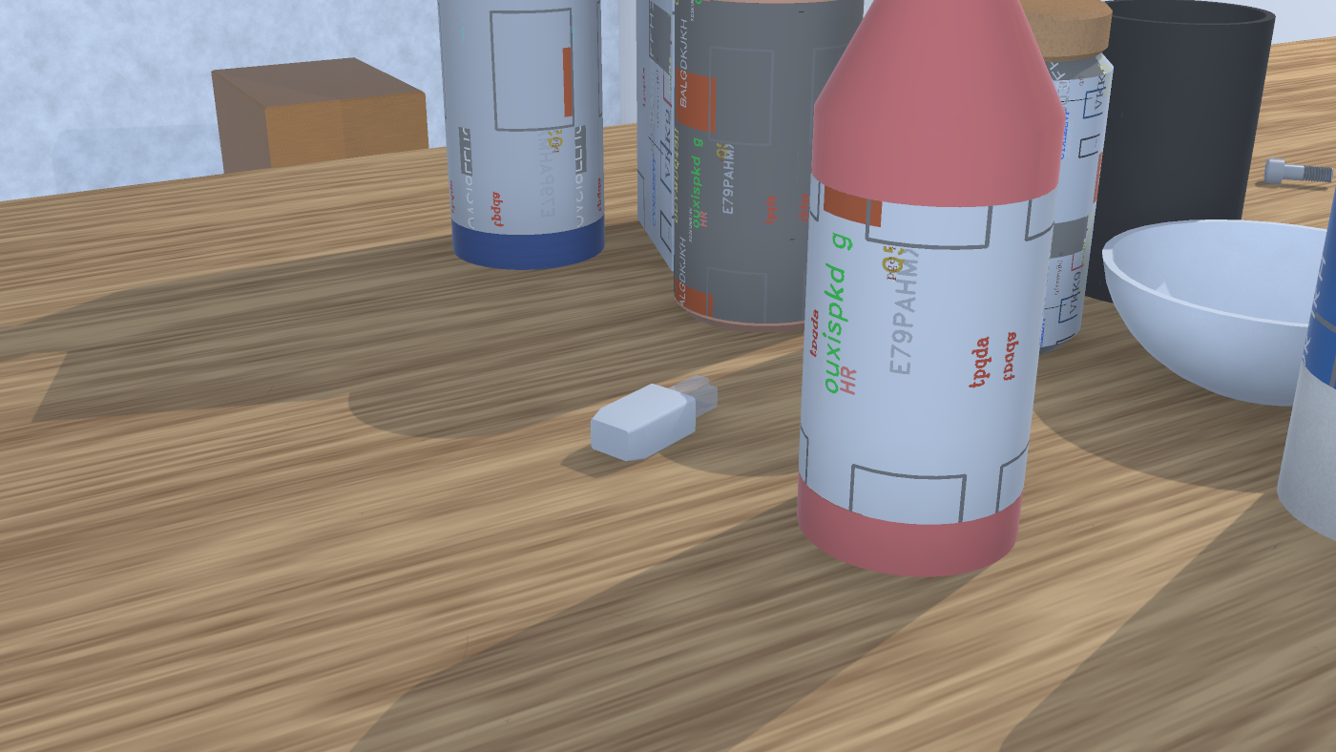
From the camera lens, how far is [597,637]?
319 millimetres

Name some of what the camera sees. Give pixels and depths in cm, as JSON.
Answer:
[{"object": "plug", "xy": [651, 418], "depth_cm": 40.2}]

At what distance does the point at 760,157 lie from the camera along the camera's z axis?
1.541 feet

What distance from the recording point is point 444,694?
299 mm

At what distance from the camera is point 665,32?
1.755 feet

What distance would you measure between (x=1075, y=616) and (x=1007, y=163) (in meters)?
0.109

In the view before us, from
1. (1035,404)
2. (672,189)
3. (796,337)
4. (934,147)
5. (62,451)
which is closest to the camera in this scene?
(934,147)

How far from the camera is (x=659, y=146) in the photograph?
56.4 centimetres

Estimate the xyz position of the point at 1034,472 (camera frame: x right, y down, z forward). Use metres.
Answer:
(0.106, 0.028, 0.396)

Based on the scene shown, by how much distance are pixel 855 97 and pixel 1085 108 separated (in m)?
0.161

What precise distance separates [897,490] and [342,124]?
249.5cm

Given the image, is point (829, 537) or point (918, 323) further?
point (829, 537)

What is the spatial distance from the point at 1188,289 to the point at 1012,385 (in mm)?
196

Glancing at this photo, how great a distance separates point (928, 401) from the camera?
32.5 centimetres

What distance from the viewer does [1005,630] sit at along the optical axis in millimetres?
322

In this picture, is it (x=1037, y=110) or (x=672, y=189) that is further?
(x=672, y=189)

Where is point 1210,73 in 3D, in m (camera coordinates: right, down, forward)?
(0.192, -0.107, 0.487)

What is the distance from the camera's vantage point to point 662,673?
1.004 feet
